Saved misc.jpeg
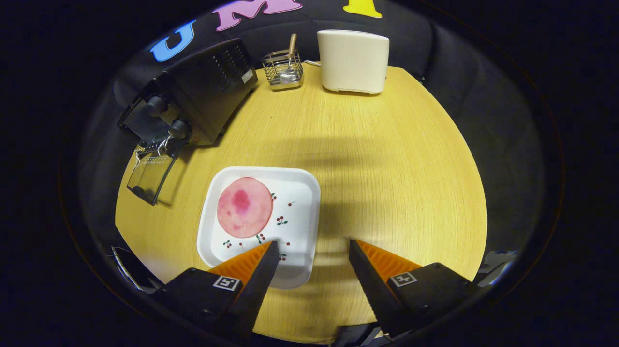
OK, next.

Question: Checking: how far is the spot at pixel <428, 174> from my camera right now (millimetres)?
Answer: 185 millimetres

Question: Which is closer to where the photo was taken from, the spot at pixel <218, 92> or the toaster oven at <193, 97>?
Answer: the toaster oven at <193, 97>

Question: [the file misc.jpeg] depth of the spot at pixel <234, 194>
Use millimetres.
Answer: 197 millimetres

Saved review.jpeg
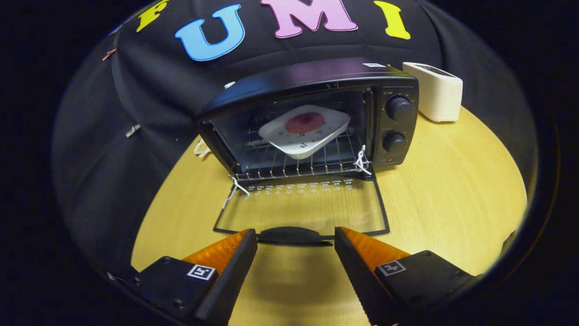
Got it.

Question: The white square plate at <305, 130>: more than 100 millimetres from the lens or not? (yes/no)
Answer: yes

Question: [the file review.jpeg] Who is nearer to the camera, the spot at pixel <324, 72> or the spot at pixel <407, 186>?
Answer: the spot at pixel <324, 72>

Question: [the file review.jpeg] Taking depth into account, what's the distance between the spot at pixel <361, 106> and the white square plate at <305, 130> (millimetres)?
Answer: 119 millimetres

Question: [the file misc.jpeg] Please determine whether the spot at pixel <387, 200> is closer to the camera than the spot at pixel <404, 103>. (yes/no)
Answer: yes

